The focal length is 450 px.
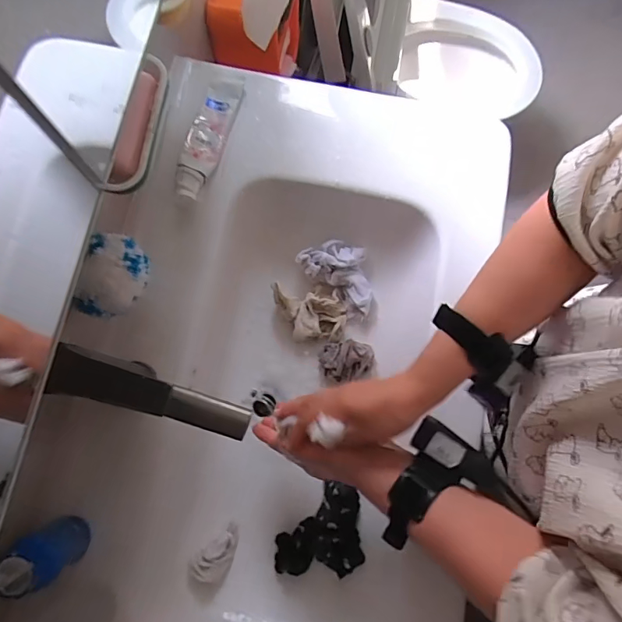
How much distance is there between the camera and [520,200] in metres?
1.496

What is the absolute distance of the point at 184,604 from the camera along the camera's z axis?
0.530 meters

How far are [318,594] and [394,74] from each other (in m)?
1.164

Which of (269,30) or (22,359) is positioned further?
(269,30)

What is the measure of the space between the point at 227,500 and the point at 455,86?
1.295 m

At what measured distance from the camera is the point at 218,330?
0.644 meters

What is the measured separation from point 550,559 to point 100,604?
0.460m

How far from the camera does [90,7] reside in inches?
78.65

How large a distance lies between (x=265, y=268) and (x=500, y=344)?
362 mm

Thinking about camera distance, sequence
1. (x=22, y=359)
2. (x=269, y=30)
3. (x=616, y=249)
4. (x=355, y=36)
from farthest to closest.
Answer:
1. (x=355, y=36)
2. (x=269, y=30)
3. (x=22, y=359)
4. (x=616, y=249)

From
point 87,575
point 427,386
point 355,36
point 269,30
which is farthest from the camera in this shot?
point 355,36

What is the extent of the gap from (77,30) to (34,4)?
179mm

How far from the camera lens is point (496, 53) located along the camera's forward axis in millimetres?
1228

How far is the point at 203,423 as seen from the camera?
0.408 metres

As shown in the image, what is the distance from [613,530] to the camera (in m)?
0.269

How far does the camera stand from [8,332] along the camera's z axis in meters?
0.442

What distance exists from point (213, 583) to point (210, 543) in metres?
0.045

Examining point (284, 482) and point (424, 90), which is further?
point (424, 90)

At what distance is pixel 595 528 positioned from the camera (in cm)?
28.3

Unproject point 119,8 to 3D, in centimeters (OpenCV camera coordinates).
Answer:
(-50.9, -80.4, 118.8)

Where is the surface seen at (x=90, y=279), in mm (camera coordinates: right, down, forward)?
(-211, -30, 427)

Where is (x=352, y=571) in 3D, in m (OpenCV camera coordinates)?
(0.052, 0.325, 0.558)

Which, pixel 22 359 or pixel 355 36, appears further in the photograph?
pixel 355 36
